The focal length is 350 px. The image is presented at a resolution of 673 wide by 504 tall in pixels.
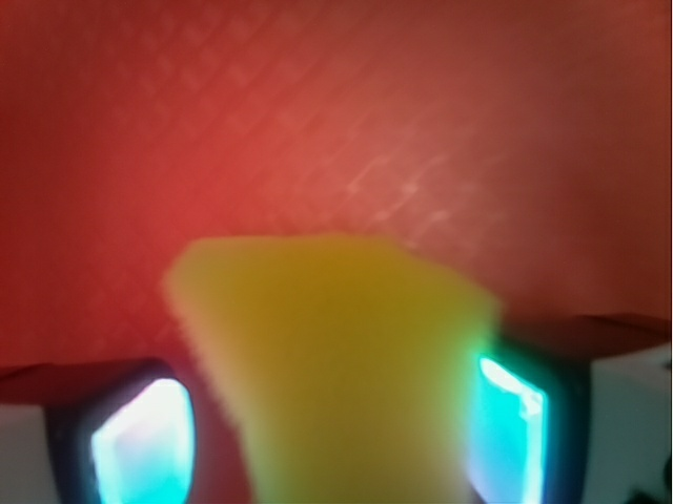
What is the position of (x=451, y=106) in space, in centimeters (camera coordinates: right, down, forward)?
(3.2, -3.7, 8.4)

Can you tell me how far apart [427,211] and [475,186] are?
0.044 ft

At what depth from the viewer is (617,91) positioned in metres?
0.080

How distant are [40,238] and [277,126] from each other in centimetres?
7.6

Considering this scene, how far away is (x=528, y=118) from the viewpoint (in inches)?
3.23

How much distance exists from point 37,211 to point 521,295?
13.4cm

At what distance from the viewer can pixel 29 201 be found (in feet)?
0.313

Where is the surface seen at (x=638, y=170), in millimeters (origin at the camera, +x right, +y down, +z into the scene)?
(81, -22, 80)

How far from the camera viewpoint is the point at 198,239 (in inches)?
3.58

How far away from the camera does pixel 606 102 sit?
8.0 centimetres

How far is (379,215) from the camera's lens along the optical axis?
0.086 metres

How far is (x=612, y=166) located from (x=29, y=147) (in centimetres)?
16.0

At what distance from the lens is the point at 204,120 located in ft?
0.294

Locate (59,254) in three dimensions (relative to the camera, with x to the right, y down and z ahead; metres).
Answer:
(-0.075, -0.001, 0.095)

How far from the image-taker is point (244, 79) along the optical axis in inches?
3.47

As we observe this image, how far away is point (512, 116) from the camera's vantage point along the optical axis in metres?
0.082

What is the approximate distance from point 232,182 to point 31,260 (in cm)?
6.6

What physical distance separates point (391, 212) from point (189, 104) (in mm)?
60
